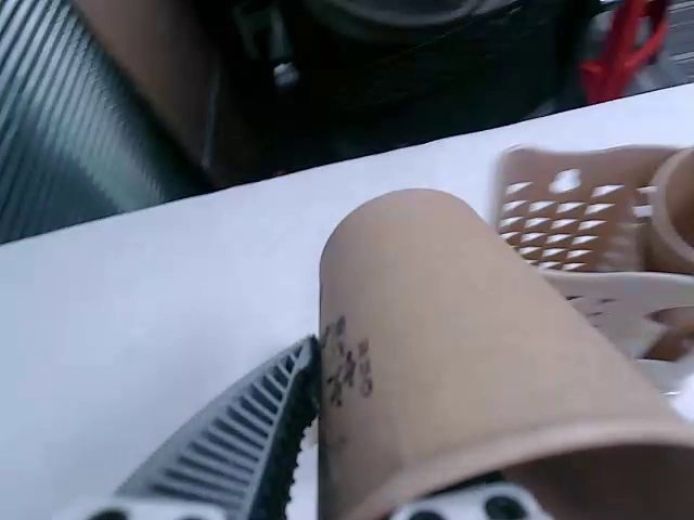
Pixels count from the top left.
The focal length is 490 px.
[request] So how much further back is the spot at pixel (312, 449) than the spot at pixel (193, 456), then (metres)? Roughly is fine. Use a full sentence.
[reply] Relative to the spot at pixel (193, 456), the spot at pixel (312, 449) is further back by 0.26 m.
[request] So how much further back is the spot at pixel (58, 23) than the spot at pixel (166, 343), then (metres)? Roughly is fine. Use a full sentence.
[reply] Relative to the spot at pixel (166, 343), the spot at pixel (58, 23) is further back by 0.38 m.
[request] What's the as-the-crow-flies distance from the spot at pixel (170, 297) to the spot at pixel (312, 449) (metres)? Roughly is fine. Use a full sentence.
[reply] The 3D distance between the spot at pixel (170, 297) and the spot at pixel (312, 449) comes to 0.19 m.
